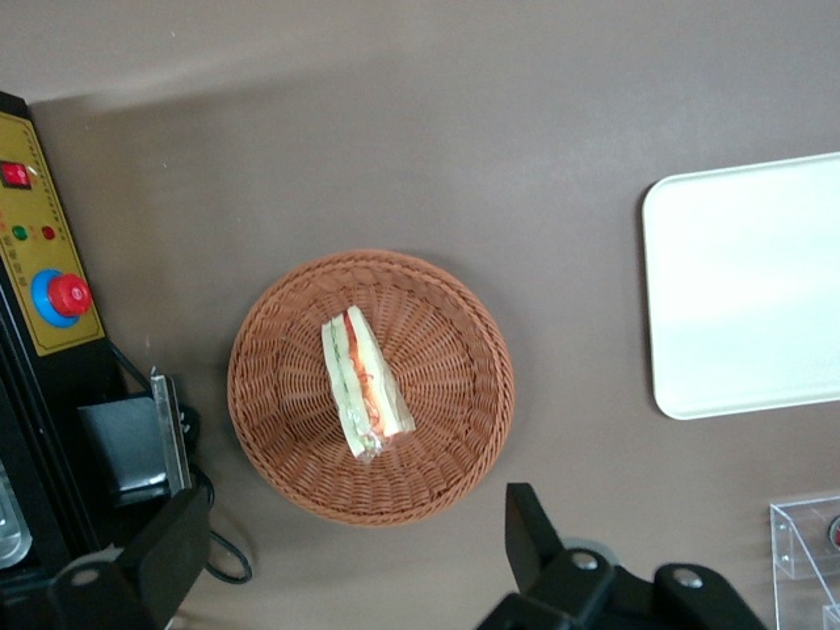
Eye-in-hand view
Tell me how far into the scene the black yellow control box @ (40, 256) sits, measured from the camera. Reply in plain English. The black yellow control box @ (40, 256) sits about 48.2 cm away.
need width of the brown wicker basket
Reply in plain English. 29.0 cm, roughly.
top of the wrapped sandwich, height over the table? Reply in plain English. It reaches 12.7 cm.
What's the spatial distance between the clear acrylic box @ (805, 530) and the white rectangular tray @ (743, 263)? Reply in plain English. approx 33.4 cm
